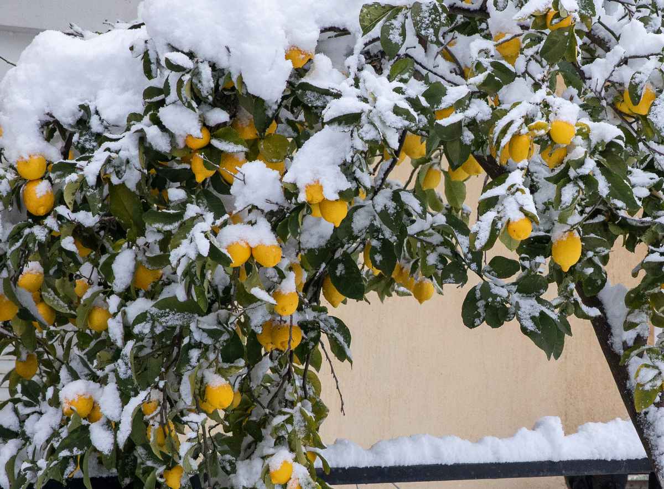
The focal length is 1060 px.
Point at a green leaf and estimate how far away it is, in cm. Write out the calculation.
Position in the image: (126, 208)
Edges: (113, 185), (142, 235)
Span in pixels = √((142 - 113)² + (235 - 185)²) = 58 px
Actual span ≈ 11.9 cm
Distance from the camera = focal length × actual span / span in pixels = 1060 × 11.9 / 58 = 217.5 cm
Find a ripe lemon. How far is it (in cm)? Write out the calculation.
Position in the image: (566, 250)
Edges: (562, 270), (574, 231)
Span in pixels = √((574 - 562)² + (270 - 231)²) = 41 px
Actual span ≈ 8.5 cm
Distance from the camera = focal length × actual span / span in pixels = 1060 × 8.5 / 41 = 219.8 cm
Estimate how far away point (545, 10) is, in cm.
200.1
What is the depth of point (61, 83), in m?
2.349
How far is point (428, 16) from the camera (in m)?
2.067
